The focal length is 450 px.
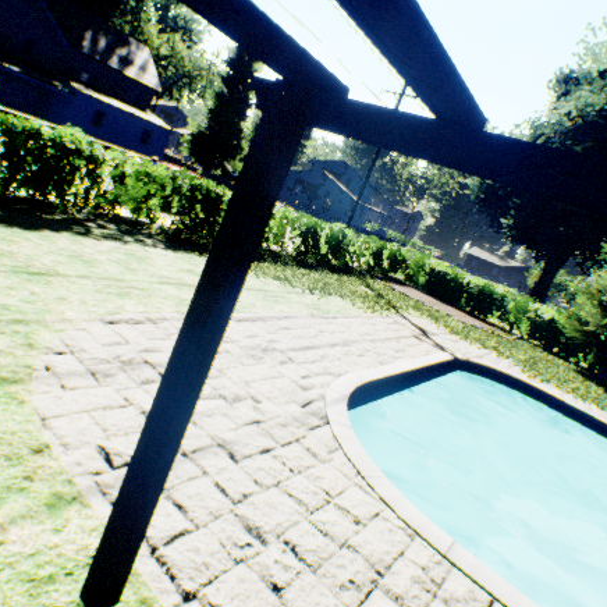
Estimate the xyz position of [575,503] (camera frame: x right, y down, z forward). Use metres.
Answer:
(7.29, 5.27, 12.29)

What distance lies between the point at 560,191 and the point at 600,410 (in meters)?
14.5

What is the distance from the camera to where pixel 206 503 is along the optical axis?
3.79 m

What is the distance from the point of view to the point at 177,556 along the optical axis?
3245mm

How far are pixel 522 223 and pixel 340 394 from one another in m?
33.0

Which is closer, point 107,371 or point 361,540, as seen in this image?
point 361,540

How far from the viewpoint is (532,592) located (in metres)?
9.10

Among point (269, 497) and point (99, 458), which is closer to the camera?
point (99, 458)

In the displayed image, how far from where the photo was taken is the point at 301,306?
1098 centimetres

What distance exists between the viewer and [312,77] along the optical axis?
211cm

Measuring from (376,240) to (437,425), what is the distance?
11.7 meters

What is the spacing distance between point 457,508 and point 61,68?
155ft

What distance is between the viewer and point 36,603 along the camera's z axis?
2.65m

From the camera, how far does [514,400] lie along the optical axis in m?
13.0

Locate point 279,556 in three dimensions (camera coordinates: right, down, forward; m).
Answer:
(-0.17, 1.87, 3.58)

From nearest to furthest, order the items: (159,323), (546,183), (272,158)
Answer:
(546,183), (272,158), (159,323)

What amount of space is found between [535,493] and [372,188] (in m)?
68.7

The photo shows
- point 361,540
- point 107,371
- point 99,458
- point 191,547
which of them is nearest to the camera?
point 191,547

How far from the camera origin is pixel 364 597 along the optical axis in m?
3.52

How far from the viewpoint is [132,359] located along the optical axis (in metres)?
5.45

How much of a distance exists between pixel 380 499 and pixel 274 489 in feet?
3.92

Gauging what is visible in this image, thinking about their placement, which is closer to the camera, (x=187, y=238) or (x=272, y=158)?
(x=272, y=158)

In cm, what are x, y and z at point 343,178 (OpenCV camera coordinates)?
(671, -2095, 7227)
